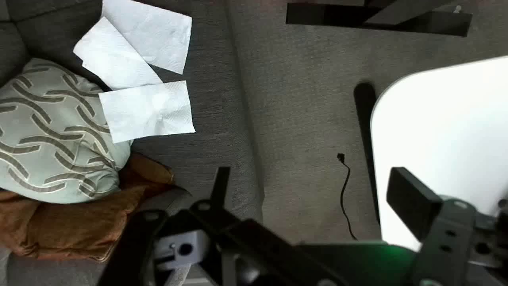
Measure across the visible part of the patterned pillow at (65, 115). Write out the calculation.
True size ≈ 39.7 cm
Edges: (65, 68), (65, 203)
Size in pixels = 203 - 68 = 135 px
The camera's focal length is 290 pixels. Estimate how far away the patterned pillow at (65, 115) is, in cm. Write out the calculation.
Depth = focal length · true size / size in pixels = 290 · 39.7 / 135 = 85.3 cm
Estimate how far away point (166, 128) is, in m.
0.90
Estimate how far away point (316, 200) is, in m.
1.39
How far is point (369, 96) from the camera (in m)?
1.19
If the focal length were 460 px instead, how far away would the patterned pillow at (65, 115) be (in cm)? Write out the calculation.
Depth = focal length · true size / size in pixels = 460 · 39.7 / 135 = 135.3 cm
